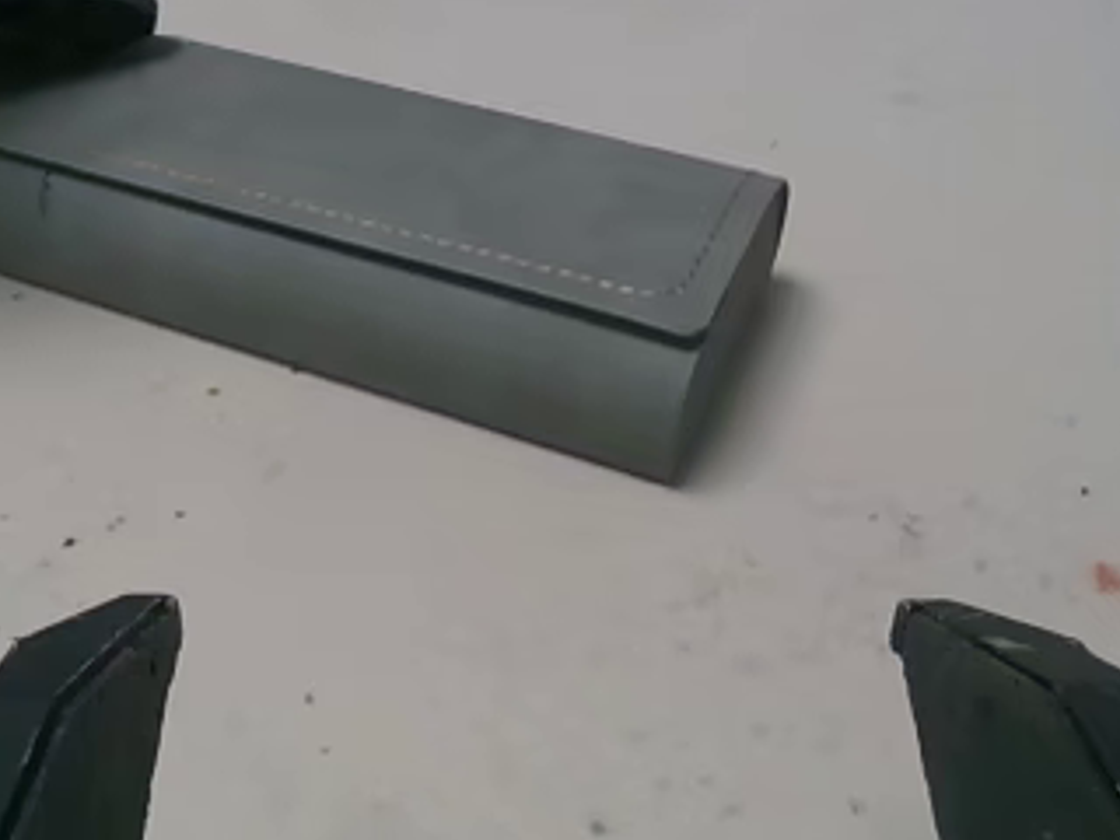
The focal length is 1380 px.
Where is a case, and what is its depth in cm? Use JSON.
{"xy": [341, 246], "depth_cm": 21.5}
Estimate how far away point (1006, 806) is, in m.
0.103
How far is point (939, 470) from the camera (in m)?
0.215
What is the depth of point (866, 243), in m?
0.255
